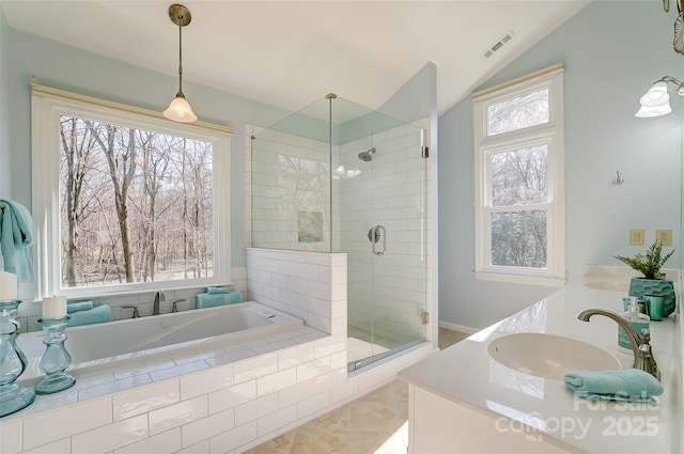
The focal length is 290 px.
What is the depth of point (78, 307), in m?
2.070
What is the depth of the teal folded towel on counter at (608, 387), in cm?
66.5
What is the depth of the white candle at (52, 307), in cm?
130.1
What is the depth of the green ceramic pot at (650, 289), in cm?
133.8
